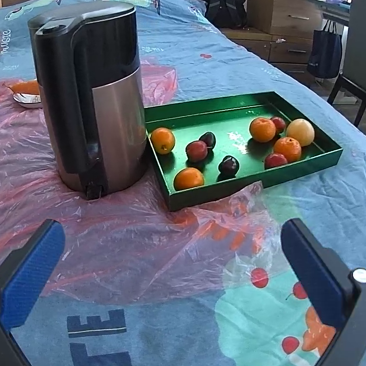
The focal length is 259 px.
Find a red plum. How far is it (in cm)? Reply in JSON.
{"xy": [195, 150], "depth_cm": 37.6}
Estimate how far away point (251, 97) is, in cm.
51.8
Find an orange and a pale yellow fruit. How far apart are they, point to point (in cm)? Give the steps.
Orange: pixel (188, 179), depth ~ 31.7 cm
Pale yellow fruit: pixel (300, 131), depth ~ 39.6 cm
Gap across the image ~ 20.6 cm
Depth gap = 39.6 - 31.7 = 7.9 cm
Distance = sqrt(gap across the image**2 + depth gap**2) = sqrt(20.6**2 + 7.9**2) = 22.1 cm
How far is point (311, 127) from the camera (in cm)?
39.7
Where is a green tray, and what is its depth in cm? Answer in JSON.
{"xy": [318, 160], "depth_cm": 34.8}
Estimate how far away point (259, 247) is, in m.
0.256
